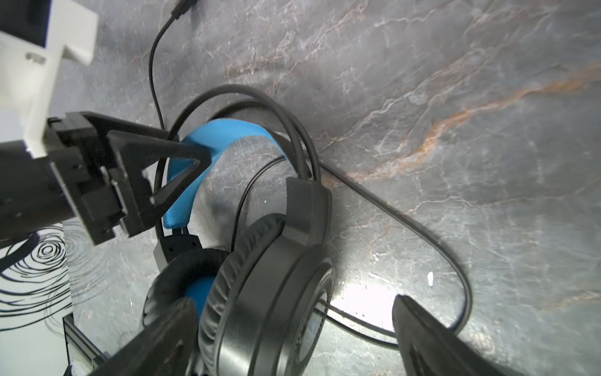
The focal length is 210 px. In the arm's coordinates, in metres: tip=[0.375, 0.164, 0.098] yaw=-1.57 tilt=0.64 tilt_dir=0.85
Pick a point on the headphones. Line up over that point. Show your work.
Headphones: at (268, 293)
Going straight down, the gripper lands at: (305, 291)
Gap right in the image ≈ -0.015 m
Gap up in the image ≈ 0.002 m
Image right, in the arm's axes = (cos(yaw), sin(yaw)) = (cos(-1.57), sin(-1.57)) = (0.001, -1.000)
Image up, in the arm's axes = (-sin(yaw), cos(yaw)) = (1.000, 0.001)
Move = gap right × image right + gap up × image up = -0.015 × (0.001, -1.000) + 0.002 × (1.000, 0.001) = (0.002, 0.015) m
Goal = tip + move = (0.375, 0.164) + (0.002, 0.015) = (0.377, 0.179) m
Length of the move = √(0.002² + 0.015²) = 0.015 m
Lined up before the move (within 0.02 m)? 0.015 < 0.02, so yes
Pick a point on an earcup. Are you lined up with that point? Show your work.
Earcup: at (174, 274)
Going straight down, the gripper lands at: (305, 291)
Gap right in the image ≈ -0.118 m
Gap up in the image ≈ -0.019 m, ignoring height (the point only appears above the landing spot because of the viewpoint)
Image right, in the arm's axes = (cos(yaw), sin(yaw)) = (cos(-1.57), sin(-1.57)) = (0.001, -1.000)
Image up, in the arm's axes = (-sin(yaw), cos(yaw)) = (1.000, 0.001)
Move = gap right × image right + gap up × image up = -0.118 × (0.001, -1.000) + (-0.019) × (1.000, 0.001) = (-0.019, 0.118) m
Goal = tip + move = (0.375, 0.164) + (-0.019, 0.118) = (0.356, 0.282) m
Length of the move = √((-0.019)² + 0.118²) = 0.120 m
Lined up (within 0.02 m)? 0.120 ≥ 0.02, so no
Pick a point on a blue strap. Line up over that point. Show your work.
Blue strap: at (220, 132)
Going straight down, the gripper lands at: (305, 291)
Gap right in the image ≈ -0.098 m
Gap up in the image ≈ 0.090 m
Image right, in the arm's axes = (cos(yaw), sin(yaw)) = (cos(-1.57), sin(-1.57)) = (0.001, -1.000)
Image up, in the arm's axes = (-sin(yaw), cos(yaw)) = (1.000, 0.001)
Move = gap right × image right + gap up × image up = -0.098 × (0.001, -1.000) + 0.090 × (1.000, 0.001) = (0.090, 0.098) m
Goal = tip + move = (0.375, 0.164) + (0.090, 0.098) = (0.465, 0.262) m
Length of the move = √(0.090² + 0.098²) = 0.133 m
Lined up before the move (within 0.02 m)? 0.133 ≥ 0.02, so no
